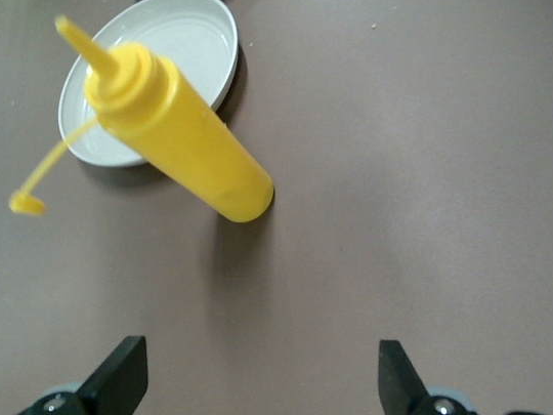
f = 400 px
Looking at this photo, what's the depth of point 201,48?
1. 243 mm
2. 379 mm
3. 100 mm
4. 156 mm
2.
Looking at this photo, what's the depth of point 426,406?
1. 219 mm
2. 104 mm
2.
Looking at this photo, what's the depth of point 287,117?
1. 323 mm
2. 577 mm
1.
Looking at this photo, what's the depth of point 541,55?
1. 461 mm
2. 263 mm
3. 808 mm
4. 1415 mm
2.
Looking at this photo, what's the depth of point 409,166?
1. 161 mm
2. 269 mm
2.
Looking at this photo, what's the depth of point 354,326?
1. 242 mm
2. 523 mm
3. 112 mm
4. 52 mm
1.
